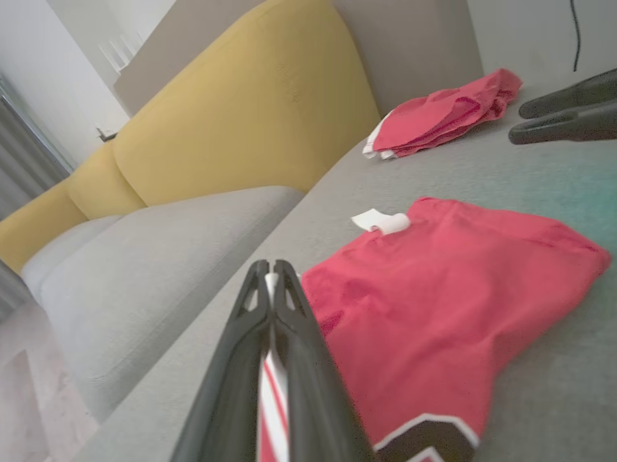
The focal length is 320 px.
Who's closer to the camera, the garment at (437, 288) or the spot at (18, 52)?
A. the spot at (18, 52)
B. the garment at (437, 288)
B
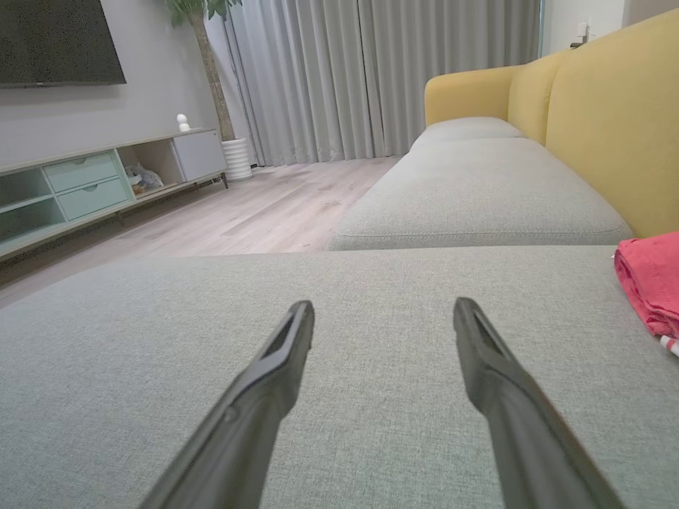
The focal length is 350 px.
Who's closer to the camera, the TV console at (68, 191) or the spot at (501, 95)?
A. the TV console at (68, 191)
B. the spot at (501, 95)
A
